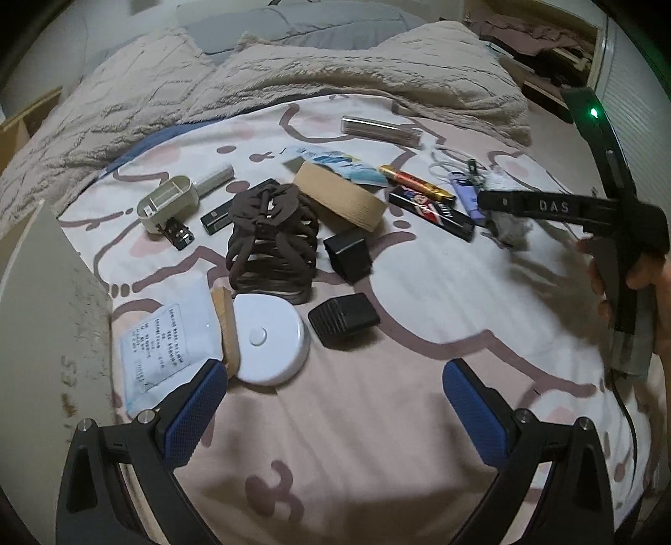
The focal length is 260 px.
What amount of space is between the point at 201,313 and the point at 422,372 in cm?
13.2

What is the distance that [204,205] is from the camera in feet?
0.718

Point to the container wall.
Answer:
[45,335]

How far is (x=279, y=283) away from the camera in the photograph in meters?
0.162

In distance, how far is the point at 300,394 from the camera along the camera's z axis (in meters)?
0.130

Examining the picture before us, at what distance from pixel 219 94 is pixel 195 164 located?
7.39 inches

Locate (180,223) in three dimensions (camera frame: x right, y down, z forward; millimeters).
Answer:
(-140, -59, 201)

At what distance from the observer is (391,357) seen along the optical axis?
141 millimetres

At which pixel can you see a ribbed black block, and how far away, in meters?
(344, 319), 0.135 meters

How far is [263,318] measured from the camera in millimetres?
143

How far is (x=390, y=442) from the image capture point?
0.375ft

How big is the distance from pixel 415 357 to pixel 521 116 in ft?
1.646

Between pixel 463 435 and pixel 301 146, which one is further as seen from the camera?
pixel 301 146

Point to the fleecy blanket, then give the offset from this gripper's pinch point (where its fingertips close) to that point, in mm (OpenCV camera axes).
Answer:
(377,77), offset (69, -364, 169)

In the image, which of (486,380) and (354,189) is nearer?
(486,380)

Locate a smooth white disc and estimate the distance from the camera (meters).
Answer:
[268, 340], 0.137 meters

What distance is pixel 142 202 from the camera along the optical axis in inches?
7.56

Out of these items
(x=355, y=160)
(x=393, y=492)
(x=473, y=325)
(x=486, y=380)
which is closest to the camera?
(x=393, y=492)

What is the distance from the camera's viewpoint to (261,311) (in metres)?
0.145

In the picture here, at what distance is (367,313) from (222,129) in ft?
1.022

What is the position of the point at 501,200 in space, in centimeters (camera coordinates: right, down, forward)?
(12.1, -6.3, 14.9)
